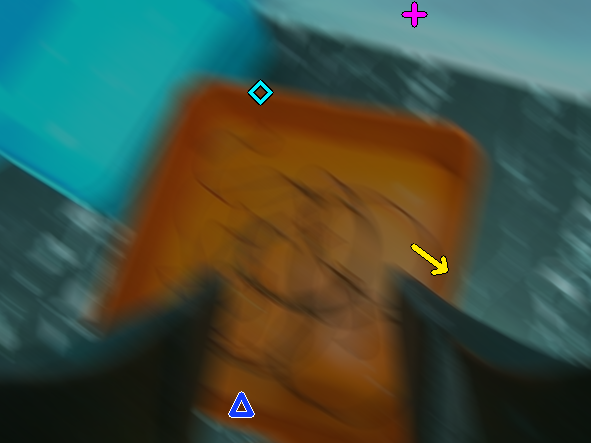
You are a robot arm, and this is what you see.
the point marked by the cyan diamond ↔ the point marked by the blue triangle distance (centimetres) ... 19.1
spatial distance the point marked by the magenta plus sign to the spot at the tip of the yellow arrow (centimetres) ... 19.0
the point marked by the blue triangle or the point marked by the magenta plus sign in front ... point marked by the blue triangle
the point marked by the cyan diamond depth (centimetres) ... 25.8
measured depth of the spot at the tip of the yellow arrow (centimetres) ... 25.7
